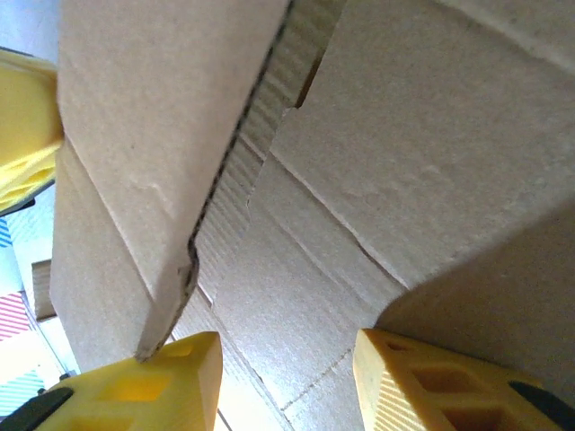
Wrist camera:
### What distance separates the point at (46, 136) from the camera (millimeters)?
About 82 mm.

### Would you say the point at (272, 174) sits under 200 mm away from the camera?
yep

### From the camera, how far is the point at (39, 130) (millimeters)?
Looks like 81 mm.

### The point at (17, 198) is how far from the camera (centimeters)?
Depth: 11.7 cm.

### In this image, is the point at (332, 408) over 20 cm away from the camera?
nope

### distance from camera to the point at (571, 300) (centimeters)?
I'd say 6.2 cm.

